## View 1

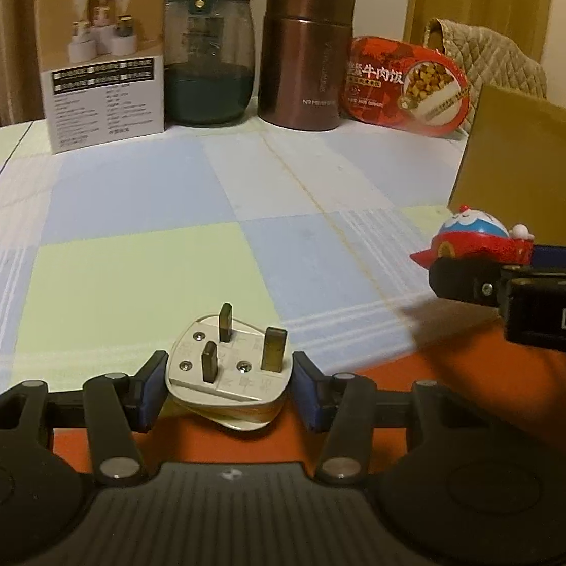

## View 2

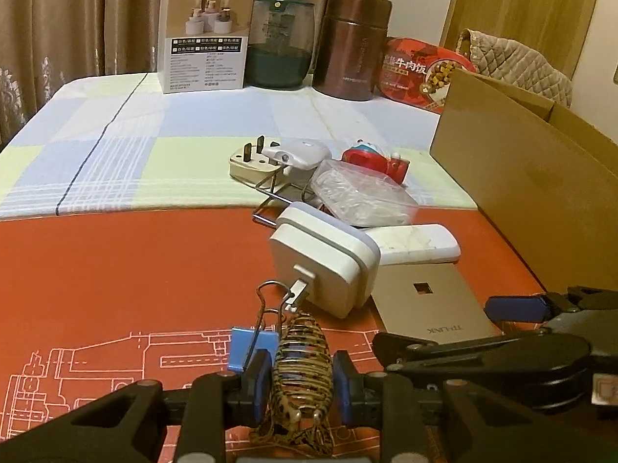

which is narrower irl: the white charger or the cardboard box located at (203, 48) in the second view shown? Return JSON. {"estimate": "white charger"}
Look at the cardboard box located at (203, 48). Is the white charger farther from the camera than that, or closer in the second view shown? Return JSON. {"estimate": "closer"}
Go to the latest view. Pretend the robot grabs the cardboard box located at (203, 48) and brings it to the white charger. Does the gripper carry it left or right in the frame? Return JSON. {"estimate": "right"}
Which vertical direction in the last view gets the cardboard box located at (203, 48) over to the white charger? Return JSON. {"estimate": "down"}
